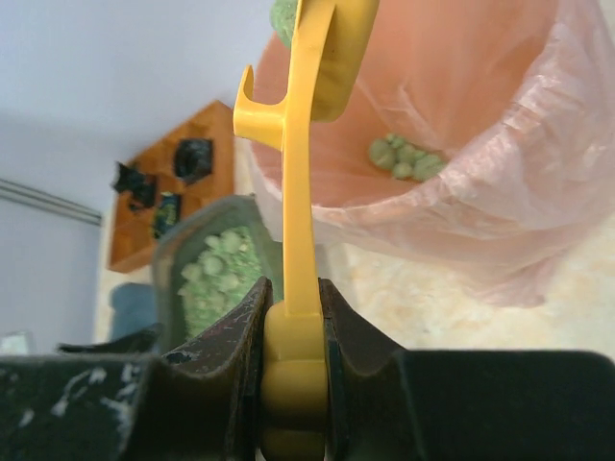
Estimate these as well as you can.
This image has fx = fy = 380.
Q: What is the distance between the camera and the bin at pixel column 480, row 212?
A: About 21.6 centimetres
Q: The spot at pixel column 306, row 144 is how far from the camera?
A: About 12.6 centimetres
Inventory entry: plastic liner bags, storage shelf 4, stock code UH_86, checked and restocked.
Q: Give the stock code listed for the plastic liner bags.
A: The stock code for the plastic liner bags is UH_86.
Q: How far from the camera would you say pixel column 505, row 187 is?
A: About 19.3 centimetres
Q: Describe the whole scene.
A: A yellow and black gripper reaches over a pale surface beside an open, pinkish plastic bag with a few green clumps inside. To the left, a dark grey container holds more pale green clumps, and an orange-brown wooden holder with dark items sits near a light wall.
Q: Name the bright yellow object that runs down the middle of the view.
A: A gripper finger or jaw
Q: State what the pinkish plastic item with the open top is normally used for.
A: Holding trash or other items
